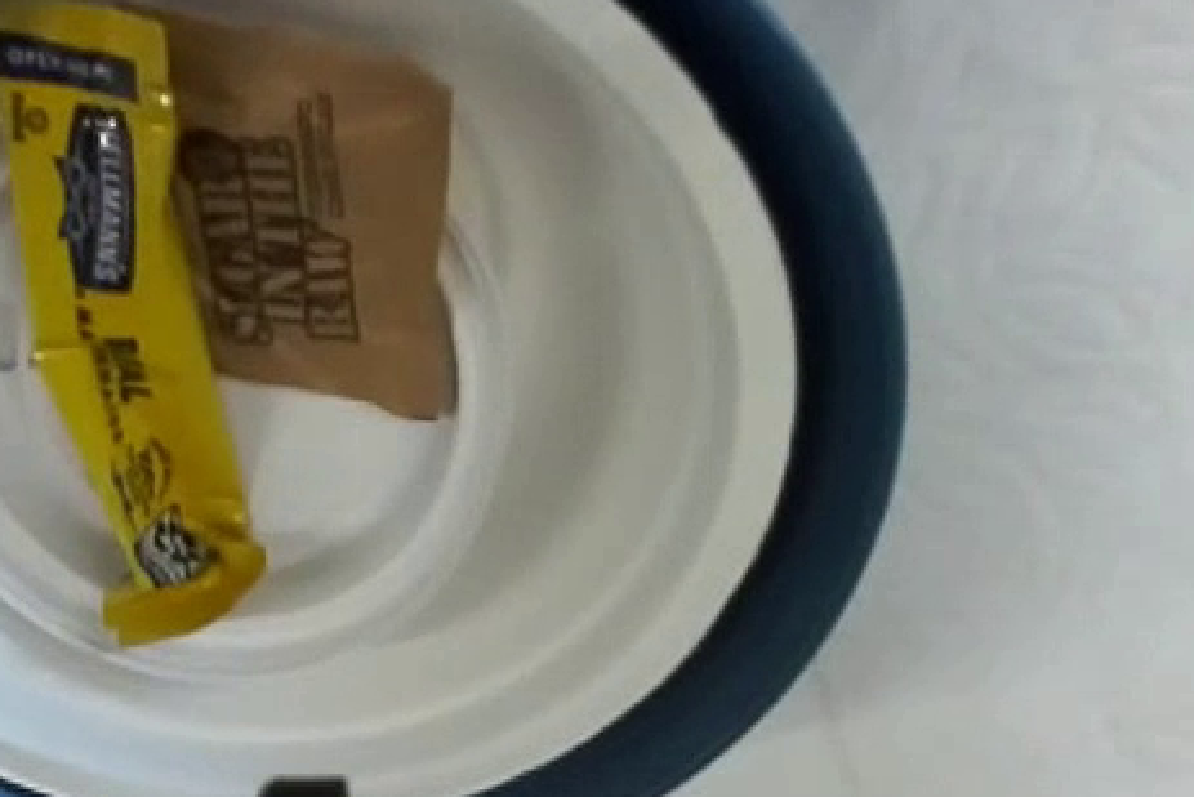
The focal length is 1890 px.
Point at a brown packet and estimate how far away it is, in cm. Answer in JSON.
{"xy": [310, 114], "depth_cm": 25.6}
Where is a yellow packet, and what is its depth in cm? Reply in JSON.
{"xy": [81, 55], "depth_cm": 25.0}
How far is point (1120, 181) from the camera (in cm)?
30.1
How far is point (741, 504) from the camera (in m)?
0.269
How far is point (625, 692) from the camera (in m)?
0.287
